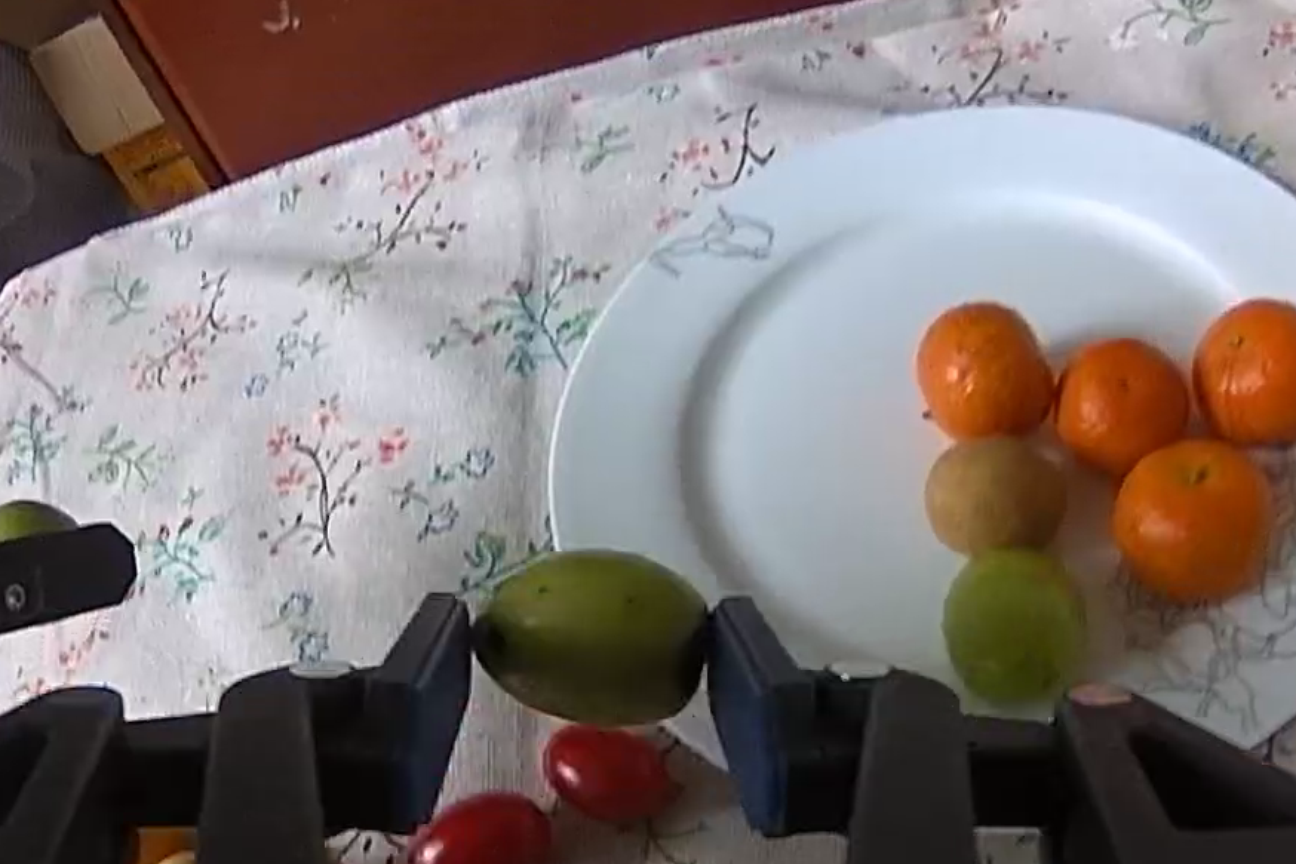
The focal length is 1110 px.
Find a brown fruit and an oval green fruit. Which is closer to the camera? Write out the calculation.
Brown fruit: pixel (995, 491), depth ≈ 20.7 cm
Oval green fruit: pixel (593, 636), depth ≈ 13.8 cm
Comparison: 13.8 < 20.7
Closer: oval green fruit
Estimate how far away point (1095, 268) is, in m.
0.26
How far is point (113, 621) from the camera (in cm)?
30.1
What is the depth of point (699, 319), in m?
0.29
